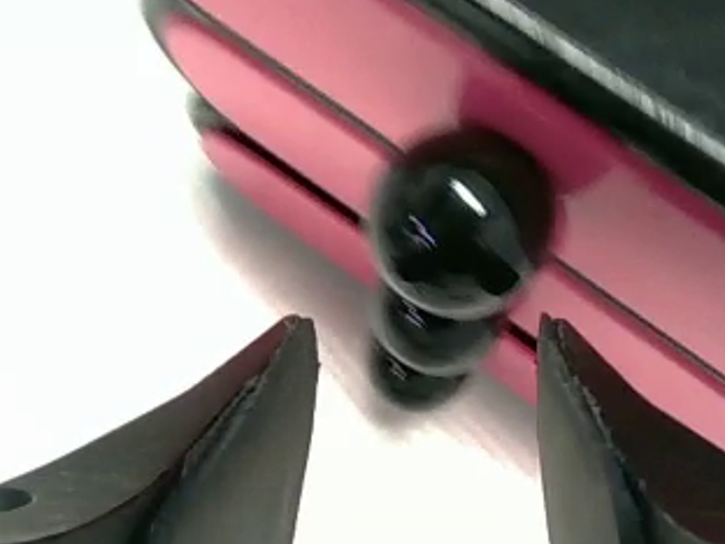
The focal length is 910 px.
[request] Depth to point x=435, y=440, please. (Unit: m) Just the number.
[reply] 0.284
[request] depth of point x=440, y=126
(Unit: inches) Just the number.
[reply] 6.0
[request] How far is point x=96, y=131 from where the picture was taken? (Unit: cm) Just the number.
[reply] 31.4
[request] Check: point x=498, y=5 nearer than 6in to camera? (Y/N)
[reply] Y.
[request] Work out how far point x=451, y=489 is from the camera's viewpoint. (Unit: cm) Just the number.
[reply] 28.1
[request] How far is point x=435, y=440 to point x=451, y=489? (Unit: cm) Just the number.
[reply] 1.6
